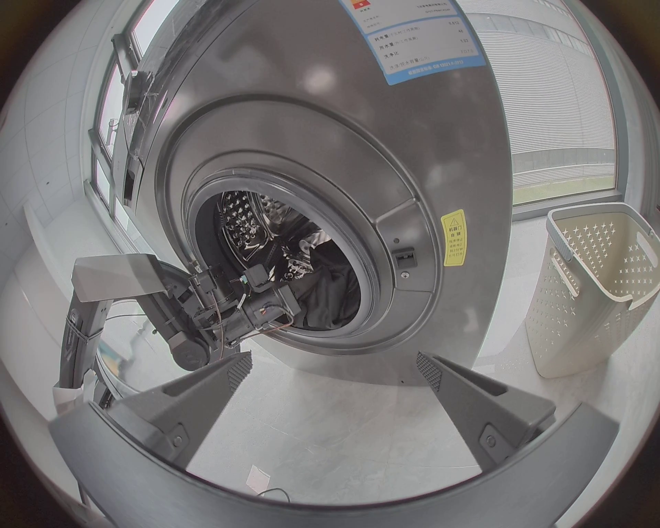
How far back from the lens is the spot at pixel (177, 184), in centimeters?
18.4 cm
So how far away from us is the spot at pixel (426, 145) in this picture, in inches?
3.7 in
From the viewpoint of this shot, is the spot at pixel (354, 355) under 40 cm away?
yes
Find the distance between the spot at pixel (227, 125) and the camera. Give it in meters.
0.119 m
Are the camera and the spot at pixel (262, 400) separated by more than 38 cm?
yes
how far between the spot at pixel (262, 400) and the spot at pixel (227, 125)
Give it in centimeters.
81.9 cm
